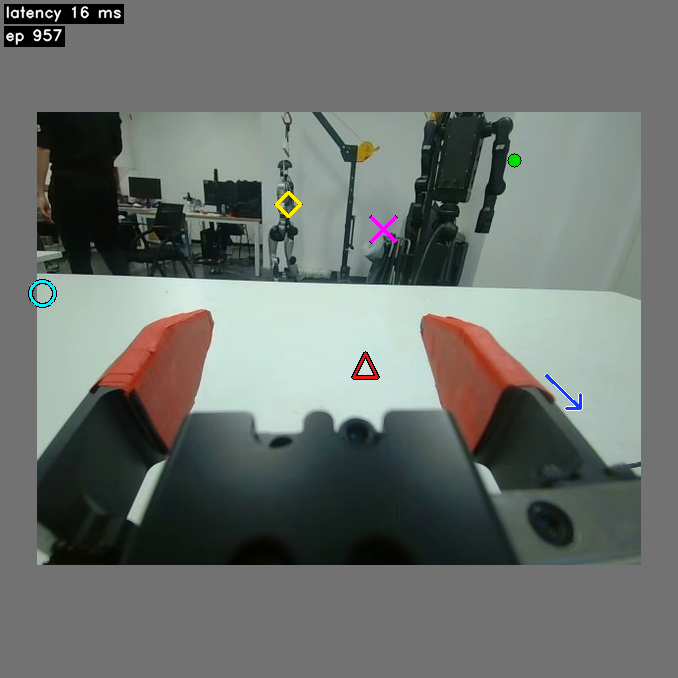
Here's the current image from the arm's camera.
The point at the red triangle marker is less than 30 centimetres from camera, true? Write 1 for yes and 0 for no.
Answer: 0
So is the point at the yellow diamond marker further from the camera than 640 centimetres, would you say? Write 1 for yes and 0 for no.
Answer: 0
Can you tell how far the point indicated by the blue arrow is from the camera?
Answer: approx. 32.0 centimetres
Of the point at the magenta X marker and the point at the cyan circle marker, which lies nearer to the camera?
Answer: the point at the cyan circle marker
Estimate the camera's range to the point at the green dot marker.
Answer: approx. 308.1 centimetres
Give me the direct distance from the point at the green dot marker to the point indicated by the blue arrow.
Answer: approx. 363.8 centimetres
